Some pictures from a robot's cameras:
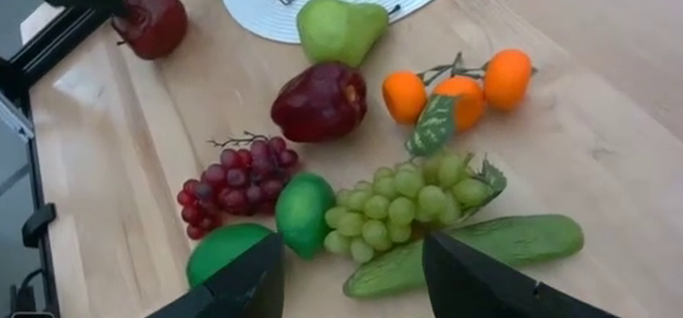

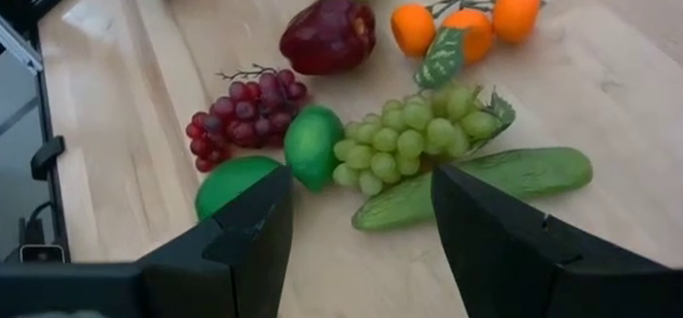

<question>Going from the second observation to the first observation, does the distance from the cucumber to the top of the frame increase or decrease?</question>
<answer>Increase.</answer>
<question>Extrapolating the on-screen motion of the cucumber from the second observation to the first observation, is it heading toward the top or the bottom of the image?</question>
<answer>The bottom.</answer>
